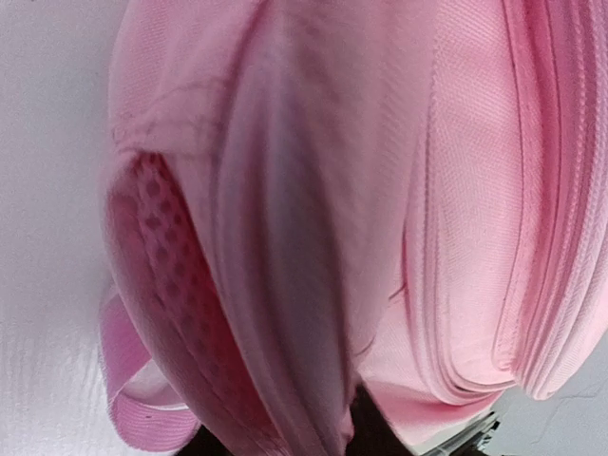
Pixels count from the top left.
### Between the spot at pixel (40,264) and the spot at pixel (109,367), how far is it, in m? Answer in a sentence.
The distance is about 0.044 meters.

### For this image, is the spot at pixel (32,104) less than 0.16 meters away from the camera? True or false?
True

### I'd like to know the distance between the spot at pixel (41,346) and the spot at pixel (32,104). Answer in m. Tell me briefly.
Looks like 0.082 meters.

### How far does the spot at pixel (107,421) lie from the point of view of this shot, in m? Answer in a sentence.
It's about 0.103 meters away.

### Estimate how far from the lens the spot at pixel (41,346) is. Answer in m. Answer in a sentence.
It's about 0.085 meters away.

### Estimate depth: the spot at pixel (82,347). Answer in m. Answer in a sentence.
Its depth is about 0.094 meters.

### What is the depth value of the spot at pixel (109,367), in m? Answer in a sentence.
It's roughly 0.096 meters from the lens.

